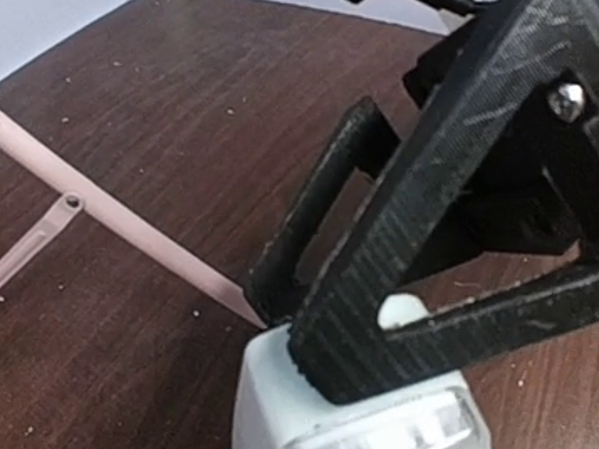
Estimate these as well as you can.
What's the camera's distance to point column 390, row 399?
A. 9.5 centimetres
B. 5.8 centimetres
A. 9.5 centimetres
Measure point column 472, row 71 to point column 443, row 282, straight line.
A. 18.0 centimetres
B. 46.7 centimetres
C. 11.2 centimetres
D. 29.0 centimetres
D. 29.0 centimetres
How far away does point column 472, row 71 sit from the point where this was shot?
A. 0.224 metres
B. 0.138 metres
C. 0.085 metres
C. 0.085 metres
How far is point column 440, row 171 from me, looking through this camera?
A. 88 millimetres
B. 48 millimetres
A. 88 millimetres
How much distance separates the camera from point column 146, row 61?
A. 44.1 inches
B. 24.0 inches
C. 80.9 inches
B. 24.0 inches
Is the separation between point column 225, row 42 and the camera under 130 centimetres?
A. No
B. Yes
B. Yes
